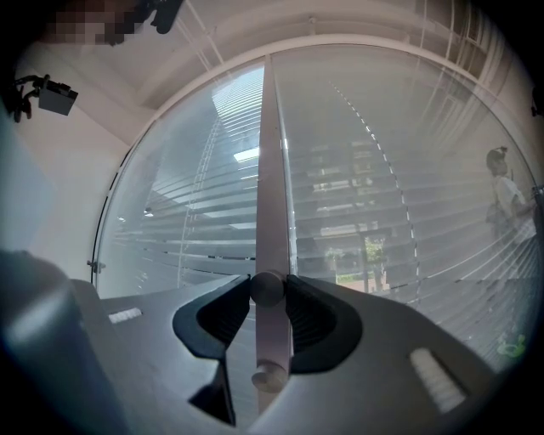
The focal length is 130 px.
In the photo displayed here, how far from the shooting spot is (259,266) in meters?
0.116

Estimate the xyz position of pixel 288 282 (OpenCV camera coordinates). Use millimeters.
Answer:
(16, 57, 96)

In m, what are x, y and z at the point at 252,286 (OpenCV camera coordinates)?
(-0.014, 0.063, 0.100)

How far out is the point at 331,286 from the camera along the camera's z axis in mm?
71

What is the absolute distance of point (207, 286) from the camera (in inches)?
2.75

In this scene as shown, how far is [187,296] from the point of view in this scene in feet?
0.181

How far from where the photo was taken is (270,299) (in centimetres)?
9.8

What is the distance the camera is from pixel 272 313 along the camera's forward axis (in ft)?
0.326

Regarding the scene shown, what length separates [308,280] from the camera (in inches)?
3.34

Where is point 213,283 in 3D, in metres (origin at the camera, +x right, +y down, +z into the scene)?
(-0.037, 0.048, 0.076)

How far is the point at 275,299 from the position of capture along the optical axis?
3.83 inches

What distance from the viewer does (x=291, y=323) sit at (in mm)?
87
